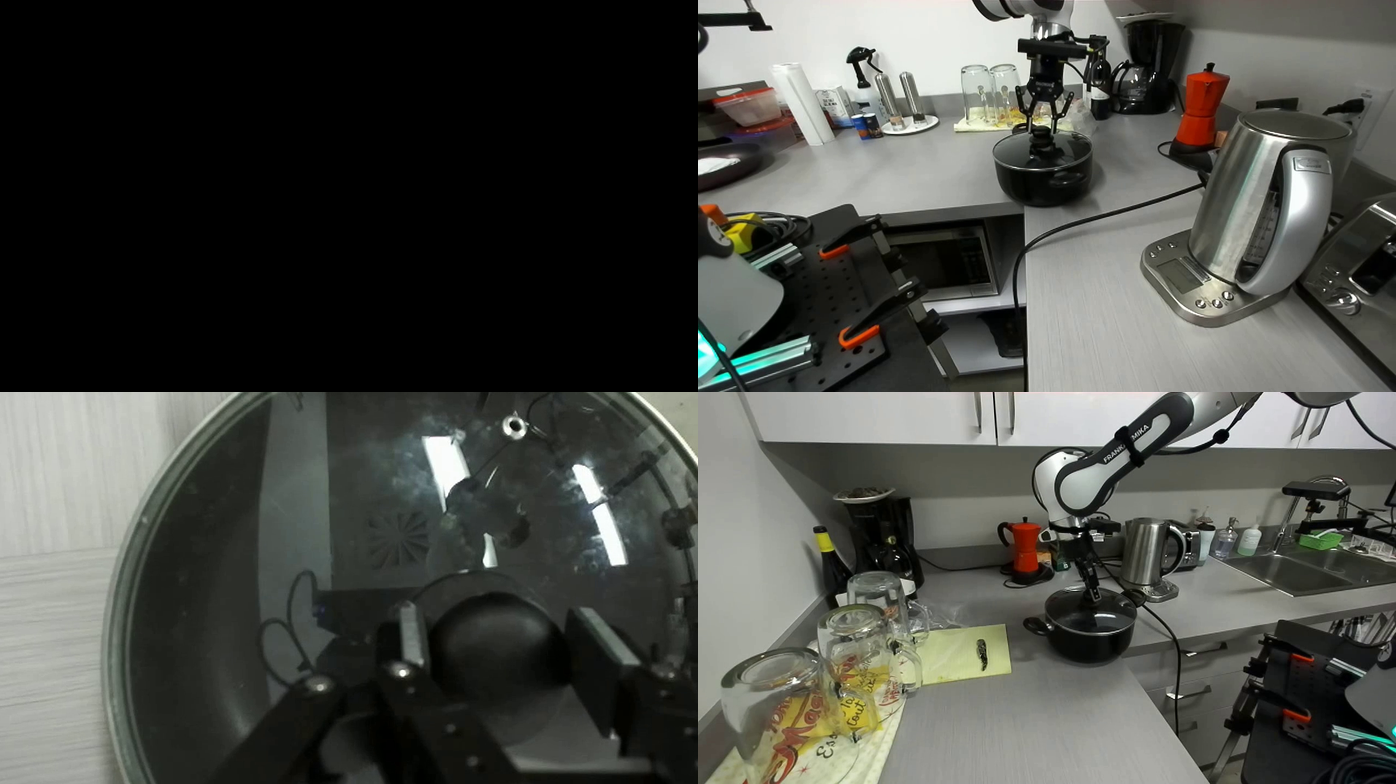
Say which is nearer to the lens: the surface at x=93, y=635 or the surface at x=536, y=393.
The surface at x=536, y=393.
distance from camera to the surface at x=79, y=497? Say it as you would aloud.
Thirty-one centimetres.
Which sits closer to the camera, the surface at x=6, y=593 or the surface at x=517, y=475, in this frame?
The surface at x=517, y=475.
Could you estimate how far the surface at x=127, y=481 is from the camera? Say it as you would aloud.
Thirty-one centimetres.
